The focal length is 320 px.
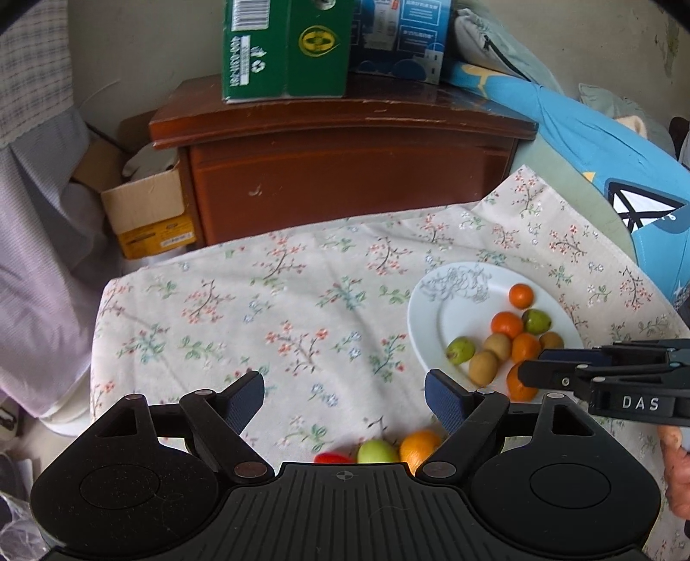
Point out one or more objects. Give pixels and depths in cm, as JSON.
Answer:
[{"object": "white plate", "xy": [436, 302], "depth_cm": 31.4}, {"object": "green fruit", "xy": [376, 451], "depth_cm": 19.8}, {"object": "floral cloth", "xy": [259, 302], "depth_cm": 30.9}]

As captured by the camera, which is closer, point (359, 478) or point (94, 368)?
point (359, 478)

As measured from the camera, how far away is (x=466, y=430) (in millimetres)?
77

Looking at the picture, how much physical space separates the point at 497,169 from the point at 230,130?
0.377m

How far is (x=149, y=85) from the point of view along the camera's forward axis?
0.456 meters

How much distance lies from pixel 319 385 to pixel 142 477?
0.688ft

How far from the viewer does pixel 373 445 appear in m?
0.203

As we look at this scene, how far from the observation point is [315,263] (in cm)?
35.0

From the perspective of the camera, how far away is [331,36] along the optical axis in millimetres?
216

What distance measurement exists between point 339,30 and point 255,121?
115 millimetres

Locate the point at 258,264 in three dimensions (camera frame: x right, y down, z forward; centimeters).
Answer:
(-9.7, -3.7, 34.3)

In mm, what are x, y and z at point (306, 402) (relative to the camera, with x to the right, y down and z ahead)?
(-31, 82, 243)

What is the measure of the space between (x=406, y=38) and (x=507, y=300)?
45.8 cm

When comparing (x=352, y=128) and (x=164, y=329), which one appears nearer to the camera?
(x=164, y=329)

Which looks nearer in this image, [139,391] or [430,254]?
[139,391]

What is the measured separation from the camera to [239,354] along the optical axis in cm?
26.7

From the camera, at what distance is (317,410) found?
0.239m

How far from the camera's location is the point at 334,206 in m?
0.374
